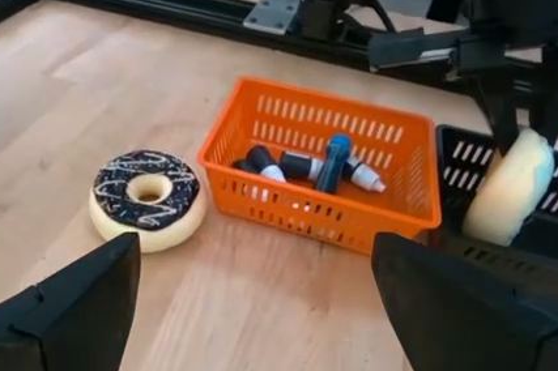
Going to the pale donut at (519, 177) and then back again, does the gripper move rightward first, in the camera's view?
Yes
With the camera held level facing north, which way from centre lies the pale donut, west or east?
East
